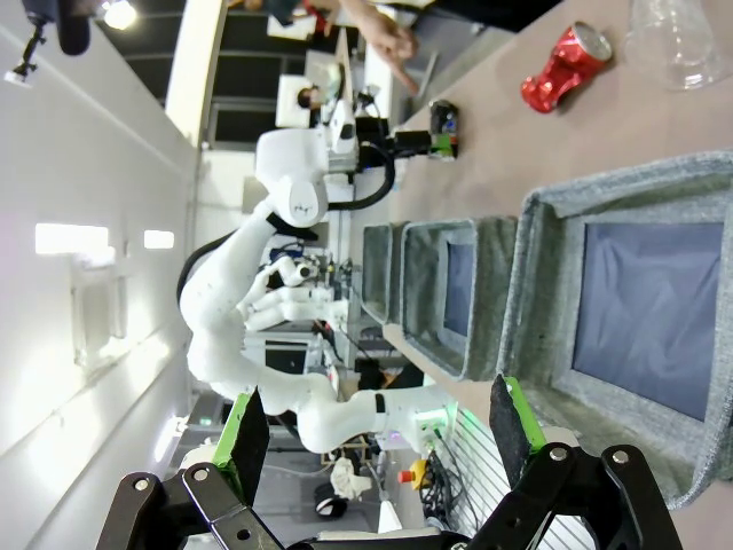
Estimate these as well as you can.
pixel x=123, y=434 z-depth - 3.131 meters.
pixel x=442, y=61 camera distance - 2.813 meters.
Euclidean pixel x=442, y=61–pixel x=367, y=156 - 2.630 meters.
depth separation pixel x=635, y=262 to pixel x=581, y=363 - 0.069 meters.
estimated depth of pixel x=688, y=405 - 0.254 meters.
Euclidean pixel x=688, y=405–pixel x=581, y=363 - 0.149 meters.
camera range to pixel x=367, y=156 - 0.708 meters.
